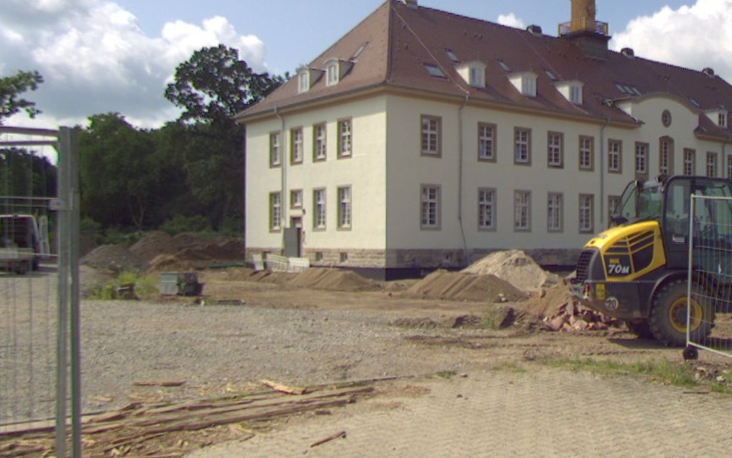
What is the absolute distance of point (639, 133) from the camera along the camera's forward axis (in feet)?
193

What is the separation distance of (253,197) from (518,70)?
19.2 metres

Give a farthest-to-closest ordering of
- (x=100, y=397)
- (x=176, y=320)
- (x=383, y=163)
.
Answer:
1. (x=383, y=163)
2. (x=176, y=320)
3. (x=100, y=397)

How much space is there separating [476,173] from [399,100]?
6568 mm

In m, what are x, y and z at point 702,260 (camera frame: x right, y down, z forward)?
(5.06, 0.46, 12.51)

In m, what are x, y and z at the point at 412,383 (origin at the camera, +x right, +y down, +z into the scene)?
(0.50, 1.55, 9.08)

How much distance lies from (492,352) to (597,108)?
48.5 metres

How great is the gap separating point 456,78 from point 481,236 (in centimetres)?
909

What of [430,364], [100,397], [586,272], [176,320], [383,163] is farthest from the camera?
[383,163]

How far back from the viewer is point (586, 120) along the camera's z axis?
55356 mm

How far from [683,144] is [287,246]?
29.8 m

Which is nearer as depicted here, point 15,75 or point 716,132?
point 15,75

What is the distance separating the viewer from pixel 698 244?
40.8 feet

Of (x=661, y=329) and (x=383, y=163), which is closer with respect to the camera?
(x=661, y=329)

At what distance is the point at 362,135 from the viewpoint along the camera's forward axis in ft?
158

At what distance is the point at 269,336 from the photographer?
1286cm

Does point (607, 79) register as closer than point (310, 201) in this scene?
No

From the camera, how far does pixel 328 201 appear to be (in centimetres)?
5103

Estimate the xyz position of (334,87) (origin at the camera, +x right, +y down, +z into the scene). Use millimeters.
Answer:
(-1695, -7864, 50925)

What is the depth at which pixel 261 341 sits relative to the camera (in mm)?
12413

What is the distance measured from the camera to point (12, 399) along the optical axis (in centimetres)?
836

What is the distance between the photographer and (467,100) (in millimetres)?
48946

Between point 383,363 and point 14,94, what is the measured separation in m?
58.5
